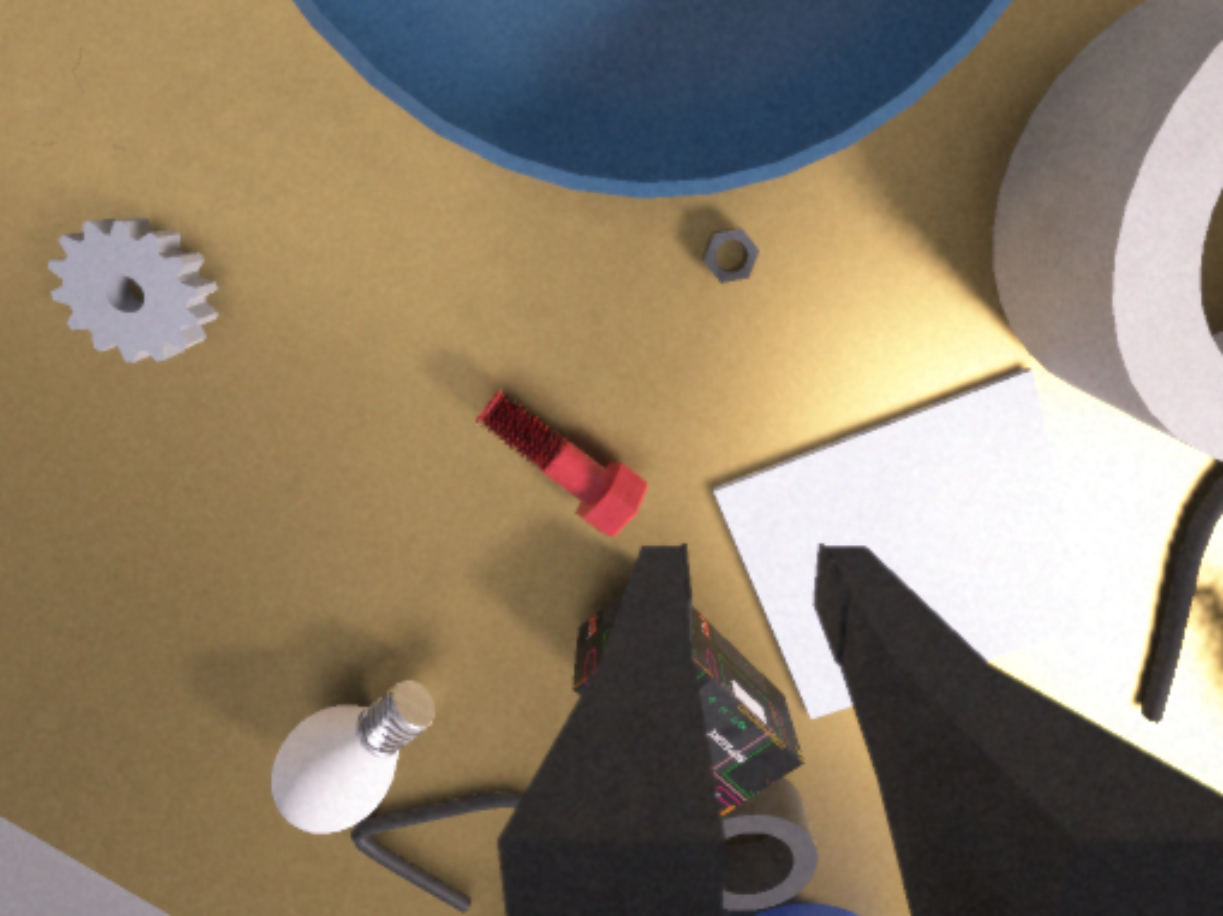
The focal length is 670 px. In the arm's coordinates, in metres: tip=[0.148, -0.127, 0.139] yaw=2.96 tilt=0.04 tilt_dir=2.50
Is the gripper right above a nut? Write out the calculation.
Nut: at (746, 260)
Spot straight below the gripper: (700, 409)
Error right in the image ≈ 0.010 m
Error up in the image ≈ 0.044 m
Image right, in the arm's axes = (cos(yaw), sin(yaw)) = (cos(2.96), sin(2.96)) = (-0.984, 0.181)
Image up, in the arm's axes = (-sin(yaw), cos(yaw)) = (-0.181, -0.984)
Move = error right × image right + error up × image up = 0.010 × (-0.984, 0.181) + 0.044 × (-0.181, -0.984) = (-0.018, -0.041) m
Target = tip + move = (0.148, -0.127) + (-0.018, -0.041) = (0.130, -0.168) m
Distance to move = √((-0.018)² + (-0.041)²) = 0.045 m
Lined up (within 0.02 m)? 0.045 ≥ 0.02, so no
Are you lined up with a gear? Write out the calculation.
Gear: at (111, 294)
Spot straight below the gripper: (700, 409)
Error right in the image ≈ -0.154 m
Error up in the image ≈ 0.037 m
Image right, in the arm's axes = (cos(yaw), sin(yaw)) = (cos(2.96), sin(2.96)) = (-0.984, 0.181)
Image up, in the arm's axes = (-sin(yaw), cos(yaw)) = (-0.181, -0.984)
Move = error right × image right + error up × image up = -0.154 × (-0.984, 0.181) + 0.037 × (-0.181, -0.984) = (0.145, -0.064) m
Target = tip + move = (0.148, -0.127) + (0.145, -0.064) = (0.293, -0.191) m
Distance to move = √(0.145² + (-0.064)²) = 0.158 m
Lined up (within 0.02 m)? 0.158 ≥ 0.02, so no
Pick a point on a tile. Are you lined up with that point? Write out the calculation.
Tile: at (926, 518)
Spot straight below the gripper: (700, 409)
Error right in the image ≈ 0.072 m
Error up in the image ≈ -0.036 m
Image right, in the arm's axes = (cos(yaw), sin(yaw)) = (cos(2.96), sin(2.96)) = (-0.984, 0.181)
Image up, in the arm's axes = (-sin(yaw), cos(yaw)) = (-0.181, -0.984)
Move = error right × image right + error up × image up = 0.072 × (-0.984, 0.181) + (-0.036) × (-0.181, -0.984) = (-0.064, 0.048) m
Target = tip + move = (0.148, -0.127) + (-0.064, 0.048) = (0.084, -0.079) m
Distance to move = √((-0.064)² + 0.048²) = 0.080 m
Lined up (within 0.02 m)? 0.080 ≥ 0.02, so no
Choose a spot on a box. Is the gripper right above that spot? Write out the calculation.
Box: at (729, 705)
Spot straight below the gripper: (700, 409)
Error right in the image ≈ 0.008 m
Error up in the image ≈ -0.082 m
Image right, in the arm's axes = (cos(yaw), sin(yaw)) = (cos(2.96), sin(2.96)) = (-0.984, 0.181)
Image up, in the arm's axes = (-sin(yaw), cos(yaw)) = (-0.181, -0.984)
Move = error right × image right + error up × image up = 0.008 × (-0.984, 0.181) + (-0.082) × (-0.181, -0.984) = (0.007, 0.082) m
Target = tip + move = (0.148, -0.127) + (0.007, 0.082) = (0.155, -0.045) m
Distance to move = √(0.007² + 0.082²) = 0.082 m
Lined up (within 0.02 m)? 0.082 ≥ 0.02, so no
